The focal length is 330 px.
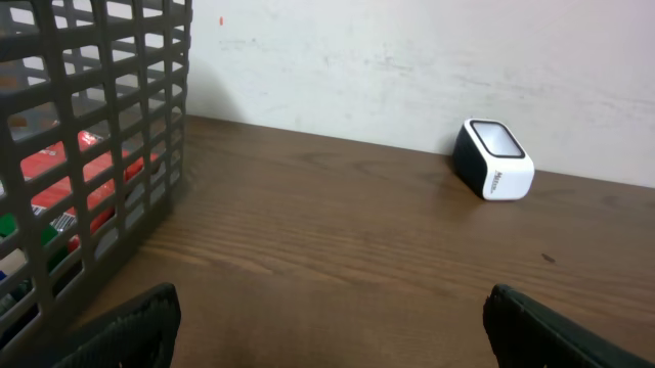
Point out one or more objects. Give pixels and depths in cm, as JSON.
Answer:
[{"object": "scanner", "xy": [493, 161], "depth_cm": 46.4}, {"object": "basket wall", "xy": [110, 115], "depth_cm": 21.1}]

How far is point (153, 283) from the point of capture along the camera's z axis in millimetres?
284

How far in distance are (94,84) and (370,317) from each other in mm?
264

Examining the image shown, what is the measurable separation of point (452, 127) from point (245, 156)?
1.181 feet

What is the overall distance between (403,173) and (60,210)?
43.4 centimetres

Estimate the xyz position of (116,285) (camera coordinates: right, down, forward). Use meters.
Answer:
(-0.179, 0.085, 0.277)

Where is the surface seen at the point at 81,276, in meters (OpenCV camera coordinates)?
(-0.175, 0.065, 0.232)

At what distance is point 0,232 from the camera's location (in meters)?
0.191

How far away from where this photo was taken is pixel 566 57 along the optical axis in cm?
51.9

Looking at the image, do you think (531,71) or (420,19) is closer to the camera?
(420,19)

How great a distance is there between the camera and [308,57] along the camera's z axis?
1.744 ft

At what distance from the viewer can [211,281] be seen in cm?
29.6

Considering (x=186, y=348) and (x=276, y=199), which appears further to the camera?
(x=276, y=199)

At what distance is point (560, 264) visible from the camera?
0.390 meters

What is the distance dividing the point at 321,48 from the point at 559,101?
409 mm

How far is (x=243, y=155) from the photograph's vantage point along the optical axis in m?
0.499

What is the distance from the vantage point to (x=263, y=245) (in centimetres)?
34.4

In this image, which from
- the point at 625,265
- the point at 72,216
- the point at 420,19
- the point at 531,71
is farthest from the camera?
the point at 531,71
